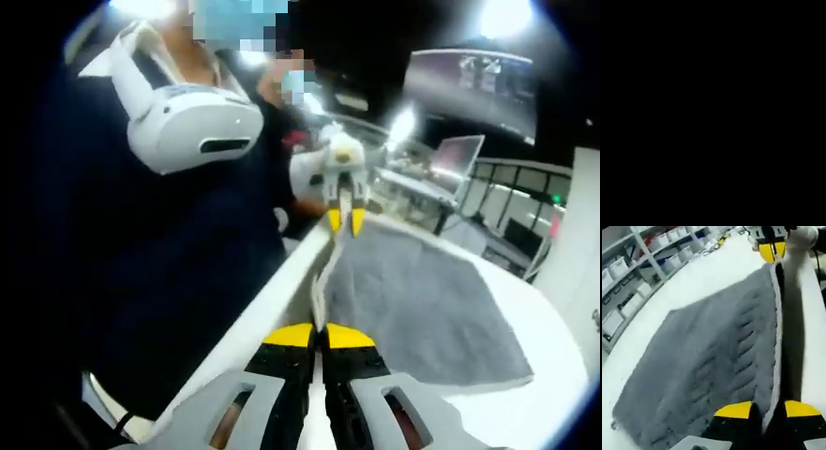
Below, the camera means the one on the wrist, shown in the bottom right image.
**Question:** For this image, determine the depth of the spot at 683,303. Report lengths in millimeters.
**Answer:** 484 mm

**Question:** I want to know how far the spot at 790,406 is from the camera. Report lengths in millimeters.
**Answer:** 88 mm

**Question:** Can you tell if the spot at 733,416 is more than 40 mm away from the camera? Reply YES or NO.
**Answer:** YES

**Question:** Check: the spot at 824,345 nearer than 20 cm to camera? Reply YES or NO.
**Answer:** YES

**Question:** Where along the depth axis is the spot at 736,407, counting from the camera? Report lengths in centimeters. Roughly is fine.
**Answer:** 10 cm

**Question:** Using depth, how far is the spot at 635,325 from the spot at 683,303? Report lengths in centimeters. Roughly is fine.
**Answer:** 53 cm

